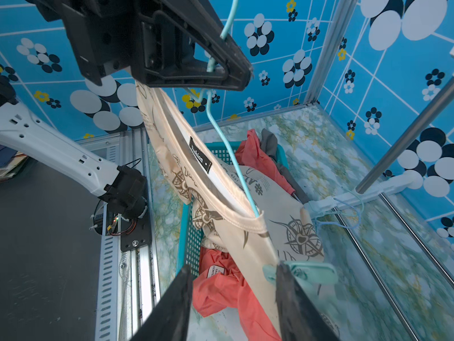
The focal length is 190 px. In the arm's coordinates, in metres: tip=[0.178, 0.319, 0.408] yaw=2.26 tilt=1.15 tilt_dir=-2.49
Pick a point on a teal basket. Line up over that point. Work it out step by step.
Teal basket: pixel (190, 234)
Going straight down, the gripper lands at: (216, 319)
Gap right in the picture: about -0.064 m
Gap up in the picture: about 0.137 m
Picture right, in the arm's axes = (cos(yaw), sin(yaw)) = (cos(2.26), sin(2.26)) = (-0.636, 0.772)
Picture up, in the arm's axes = (-sin(yaw), cos(yaw)) = (-0.772, -0.636)
Move = gap right * picture right + gap up * picture up = -0.064 * (-0.636, 0.772) + 0.137 * (-0.772, -0.636) = (-0.065, -0.137) m
New position = tip + move = (0.178, 0.319) + (-0.065, -0.137) = (0.113, 0.182) m
Length of the move = sqrt((-0.065)^2 + (-0.137)^2) = 0.152 m
Lined up already (within 0.02 m)? 0.152 >= 0.02, so no
